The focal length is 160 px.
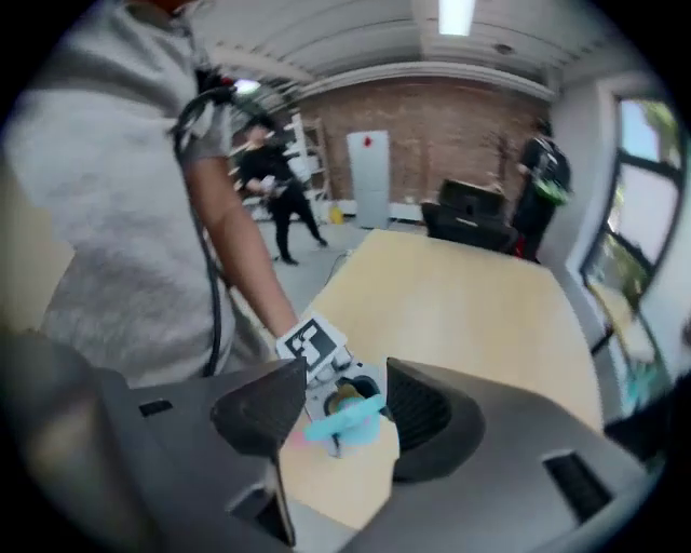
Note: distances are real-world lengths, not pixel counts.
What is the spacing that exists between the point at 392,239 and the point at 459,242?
0.372 metres

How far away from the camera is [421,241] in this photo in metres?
0.730

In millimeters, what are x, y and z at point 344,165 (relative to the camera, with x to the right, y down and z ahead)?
(7, -2133, 2679)

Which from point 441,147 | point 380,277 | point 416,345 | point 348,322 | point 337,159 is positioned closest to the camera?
point 416,345

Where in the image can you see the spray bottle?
(342, 419)

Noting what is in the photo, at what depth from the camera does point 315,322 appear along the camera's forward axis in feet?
0.661

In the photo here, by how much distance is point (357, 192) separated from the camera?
2.351 meters

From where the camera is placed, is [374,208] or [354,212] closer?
[374,208]

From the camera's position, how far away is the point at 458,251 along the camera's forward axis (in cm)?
65.0

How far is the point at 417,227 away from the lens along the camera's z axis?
2.617m

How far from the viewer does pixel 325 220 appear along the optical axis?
300.8 centimetres

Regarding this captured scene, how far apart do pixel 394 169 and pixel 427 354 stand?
9.754ft

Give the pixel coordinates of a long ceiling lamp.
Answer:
[456,14]

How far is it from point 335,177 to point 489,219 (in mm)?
3027

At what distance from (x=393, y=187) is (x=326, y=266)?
6.229 ft

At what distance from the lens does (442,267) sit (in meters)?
0.576

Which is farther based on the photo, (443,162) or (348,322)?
(443,162)

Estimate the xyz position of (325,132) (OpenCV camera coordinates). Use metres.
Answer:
(-0.348, -2.708, 2.376)

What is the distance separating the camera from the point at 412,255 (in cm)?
64.8
